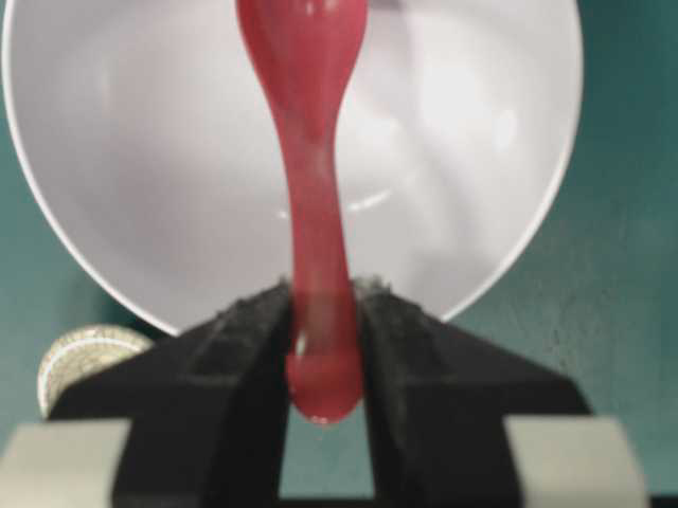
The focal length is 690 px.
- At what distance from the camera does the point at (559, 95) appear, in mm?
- 189 millimetres
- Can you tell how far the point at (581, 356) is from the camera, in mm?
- 273 millimetres
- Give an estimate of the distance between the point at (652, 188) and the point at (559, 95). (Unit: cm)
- 8.2 centimetres
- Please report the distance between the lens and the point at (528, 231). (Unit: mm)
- 191 millimetres
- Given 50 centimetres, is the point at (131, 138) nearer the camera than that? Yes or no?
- Yes
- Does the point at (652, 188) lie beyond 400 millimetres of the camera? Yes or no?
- No
